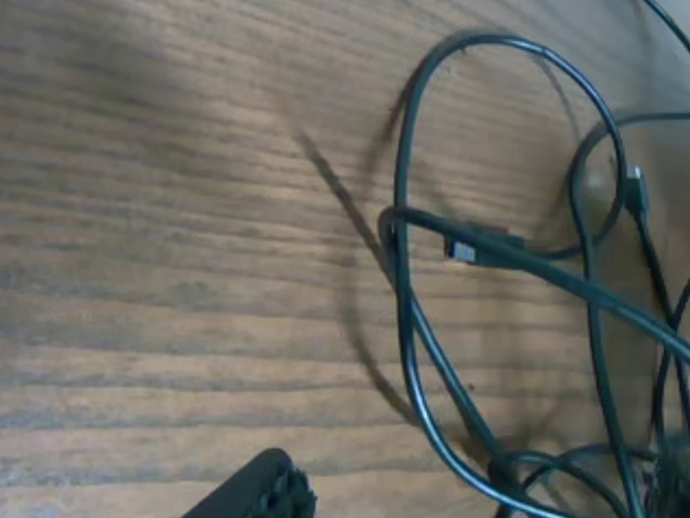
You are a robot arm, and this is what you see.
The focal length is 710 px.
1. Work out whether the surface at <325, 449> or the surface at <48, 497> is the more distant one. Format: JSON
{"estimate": "surface at <325, 449>"}
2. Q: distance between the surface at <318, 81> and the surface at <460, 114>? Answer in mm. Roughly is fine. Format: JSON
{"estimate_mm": 71}
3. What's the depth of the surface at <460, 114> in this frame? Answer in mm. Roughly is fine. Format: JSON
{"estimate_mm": 293}
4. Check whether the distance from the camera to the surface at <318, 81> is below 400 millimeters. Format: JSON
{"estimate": true}
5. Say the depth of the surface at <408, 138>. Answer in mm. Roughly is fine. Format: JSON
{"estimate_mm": 266}
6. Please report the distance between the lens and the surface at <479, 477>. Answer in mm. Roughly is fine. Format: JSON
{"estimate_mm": 254}
